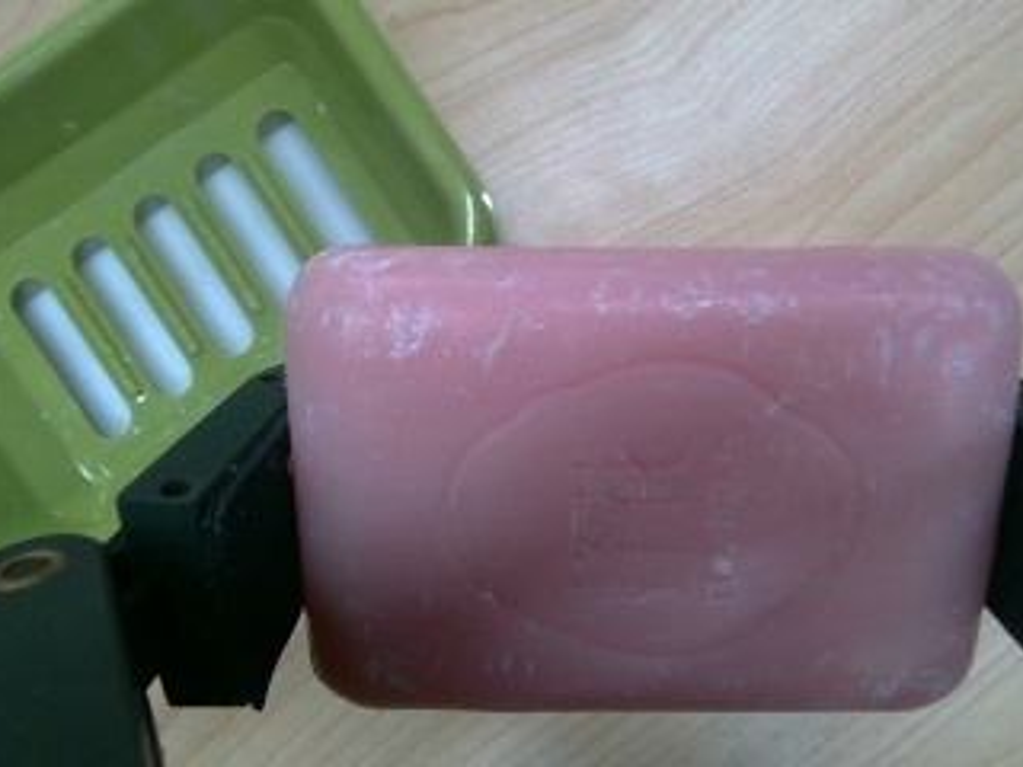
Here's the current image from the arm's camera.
(1) Suppose two copies of the green soap dish at (206, 135) slid sideways at the same speed in opposite directions. Which way, right or left, is the one that exits the photo last going?
Solution: right
(2) Were the green soap dish at (206, 135) exchanged with an item placed at the very middle of the picture, in which direction, right or left, would the green soap dish at (206, 135) be carried?
Solution: right
